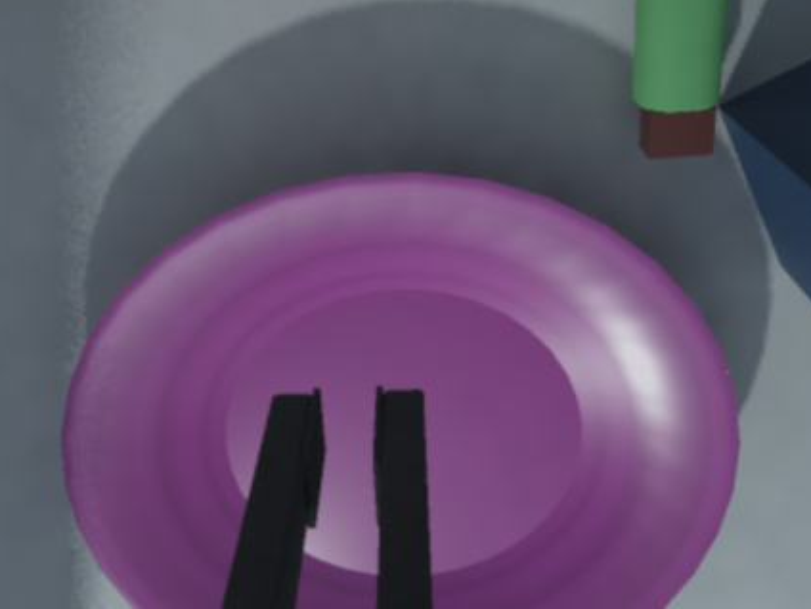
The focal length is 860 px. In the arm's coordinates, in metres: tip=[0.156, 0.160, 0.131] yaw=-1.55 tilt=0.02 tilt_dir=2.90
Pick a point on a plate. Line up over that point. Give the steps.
Plate: at (446, 305)
Spot straight below the gripper: (371, 200)
Gap right in the picture: about 0.017 m
Gap up in the picture: about -0.036 m
Picture right, in the arm's axes = (cos(yaw), sin(yaw)) = (cos(-1.55), sin(-1.55)) = (0.021, -1.000)
Picture up, in the arm's axes = (-sin(yaw), cos(yaw)) = (1.000, 0.021)
Move = gap right * picture right + gap up * picture up = 0.017 * (0.021, -1.000) + (-0.036) * (1.000, 0.021) = (-0.036, -0.018) m
New position = tip + move = (0.156, 0.160) + (-0.036, -0.018) = (0.120, 0.142) m
Length of the move = sqrt((-0.036)^2 + (-0.018)^2) = 0.040 m
Already lined up (within 0.02 m)? 0.040 >= 0.02, so no
